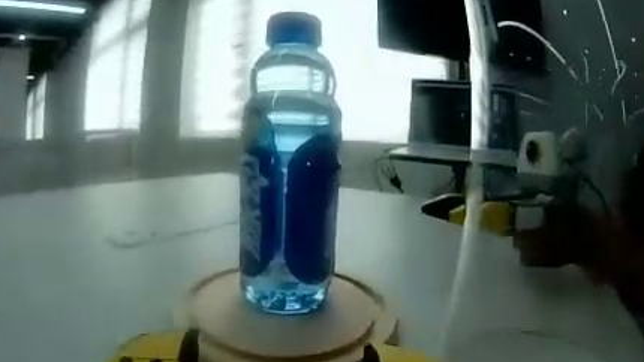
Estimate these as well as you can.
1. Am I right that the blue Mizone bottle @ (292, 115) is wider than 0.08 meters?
Nope.
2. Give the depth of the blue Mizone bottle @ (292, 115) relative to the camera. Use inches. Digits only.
7.4
